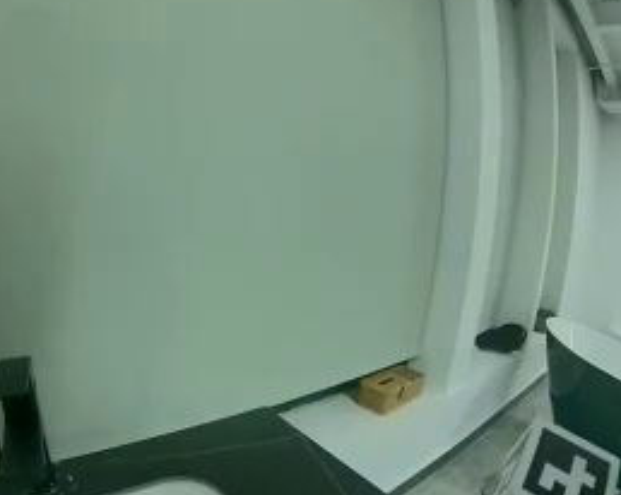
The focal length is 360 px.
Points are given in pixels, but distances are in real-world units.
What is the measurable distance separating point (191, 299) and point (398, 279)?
780 millimetres

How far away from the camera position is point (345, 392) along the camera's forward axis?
1.25 m

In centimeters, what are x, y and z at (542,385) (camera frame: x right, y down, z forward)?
(188.5, 96.8, 265.2)

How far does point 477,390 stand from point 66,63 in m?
1.95

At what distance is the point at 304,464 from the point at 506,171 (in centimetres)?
196.8

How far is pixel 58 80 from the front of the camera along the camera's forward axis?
0.55 m

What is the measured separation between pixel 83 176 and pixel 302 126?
54.2cm

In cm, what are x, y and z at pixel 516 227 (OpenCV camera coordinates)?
(120.4, -15.6, 215.4)

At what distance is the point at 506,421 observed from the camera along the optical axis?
204.4cm

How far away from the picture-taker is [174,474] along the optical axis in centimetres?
38.5

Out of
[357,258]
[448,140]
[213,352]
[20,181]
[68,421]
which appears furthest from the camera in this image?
[448,140]

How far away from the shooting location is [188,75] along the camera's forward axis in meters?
0.72

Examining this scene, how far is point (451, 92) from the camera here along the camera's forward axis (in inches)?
55.35

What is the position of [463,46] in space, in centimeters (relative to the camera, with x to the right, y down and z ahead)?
(59.3, -76.3, 137.1)

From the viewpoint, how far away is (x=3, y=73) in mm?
476

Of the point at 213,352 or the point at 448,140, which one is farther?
the point at 448,140

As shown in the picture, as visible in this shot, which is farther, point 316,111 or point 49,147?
point 316,111

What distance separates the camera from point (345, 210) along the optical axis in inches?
42.14

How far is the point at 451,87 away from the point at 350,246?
0.80 m

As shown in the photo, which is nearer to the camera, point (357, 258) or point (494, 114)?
point (357, 258)

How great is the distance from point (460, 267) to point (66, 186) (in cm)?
131.6

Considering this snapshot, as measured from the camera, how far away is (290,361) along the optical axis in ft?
3.23

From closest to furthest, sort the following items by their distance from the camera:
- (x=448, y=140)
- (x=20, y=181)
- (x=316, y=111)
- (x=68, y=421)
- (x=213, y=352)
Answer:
(x=20, y=181) → (x=68, y=421) → (x=213, y=352) → (x=316, y=111) → (x=448, y=140)
